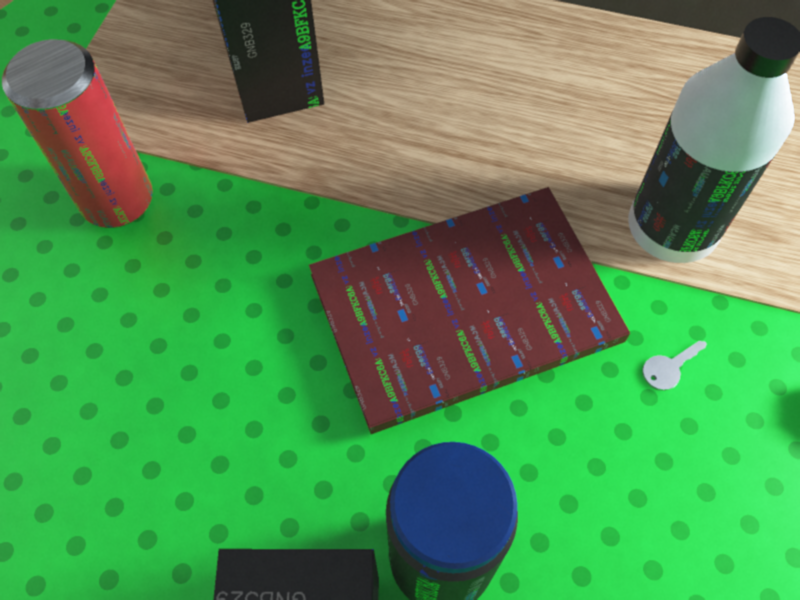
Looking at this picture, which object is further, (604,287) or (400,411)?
(604,287)

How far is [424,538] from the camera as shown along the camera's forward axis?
35.5cm

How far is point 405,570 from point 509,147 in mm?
337

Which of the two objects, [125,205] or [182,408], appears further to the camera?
[125,205]

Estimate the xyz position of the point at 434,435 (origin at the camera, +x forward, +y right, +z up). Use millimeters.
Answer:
(515, 21, -84)

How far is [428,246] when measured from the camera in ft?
1.830

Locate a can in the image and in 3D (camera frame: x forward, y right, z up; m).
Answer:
(78, 130), at (0.492, -0.191, 0.101)

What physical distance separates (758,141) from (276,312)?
312mm

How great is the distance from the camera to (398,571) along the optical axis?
16.49 inches

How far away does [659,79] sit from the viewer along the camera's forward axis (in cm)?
64.3

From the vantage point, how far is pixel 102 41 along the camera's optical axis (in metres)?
0.664

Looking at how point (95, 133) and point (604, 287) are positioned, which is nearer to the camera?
point (95, 133)

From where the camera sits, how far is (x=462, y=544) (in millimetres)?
354

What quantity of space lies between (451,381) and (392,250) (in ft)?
0.333

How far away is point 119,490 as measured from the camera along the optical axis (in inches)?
19.69

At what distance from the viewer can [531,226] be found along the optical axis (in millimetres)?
565

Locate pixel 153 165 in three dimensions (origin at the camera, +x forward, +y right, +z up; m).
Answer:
(0.611, -0.182, 0.099)

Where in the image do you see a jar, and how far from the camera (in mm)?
(449,522), 358 mm

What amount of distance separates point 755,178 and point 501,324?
174 mm
